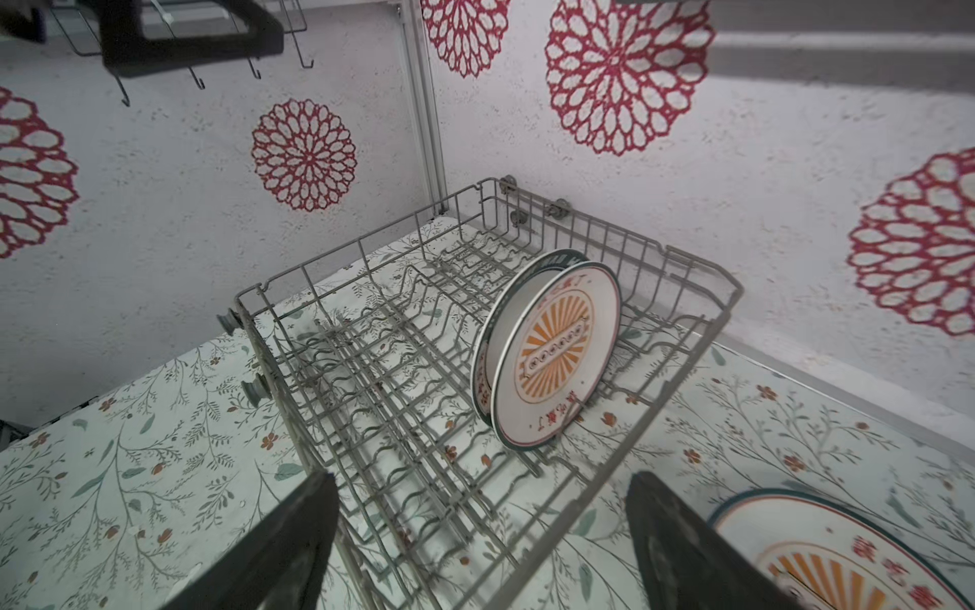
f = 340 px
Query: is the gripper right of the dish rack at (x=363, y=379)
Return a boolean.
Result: true
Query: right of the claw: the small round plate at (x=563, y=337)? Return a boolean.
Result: true
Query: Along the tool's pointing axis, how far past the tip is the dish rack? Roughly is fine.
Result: 0.29 metres
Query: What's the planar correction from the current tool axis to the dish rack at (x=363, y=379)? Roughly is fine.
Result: left 0.15 metres, then down 0.20 metres
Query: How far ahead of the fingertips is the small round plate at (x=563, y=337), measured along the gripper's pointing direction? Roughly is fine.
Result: 0.21 metres
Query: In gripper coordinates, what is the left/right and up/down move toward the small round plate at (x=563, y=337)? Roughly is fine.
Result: right 0.08 metres, then down 0.09 metres
